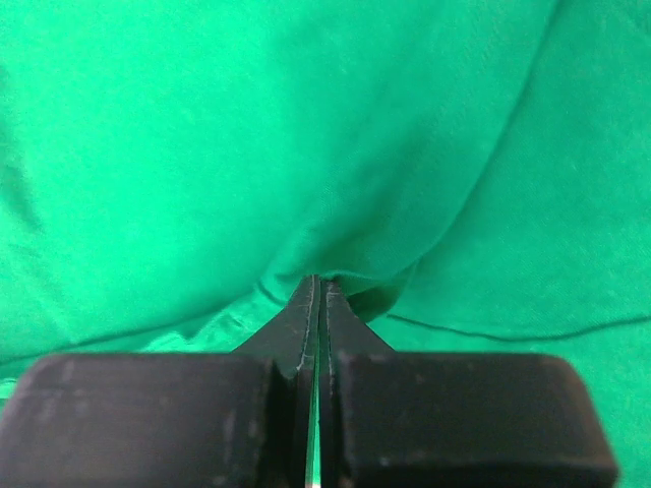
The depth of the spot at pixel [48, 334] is 10.7 inches.
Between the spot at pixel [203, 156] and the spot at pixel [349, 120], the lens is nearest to the spot at pixel [349, 120].
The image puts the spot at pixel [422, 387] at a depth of 1.3 inches.
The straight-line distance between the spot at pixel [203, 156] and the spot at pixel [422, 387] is 7.0 inches.
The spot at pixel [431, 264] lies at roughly 6.2 inches from the camera.
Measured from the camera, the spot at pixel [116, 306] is 9.3 inches away.
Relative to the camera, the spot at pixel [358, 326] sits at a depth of 3.8 inches.
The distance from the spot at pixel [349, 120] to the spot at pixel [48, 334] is 10.1 inches.
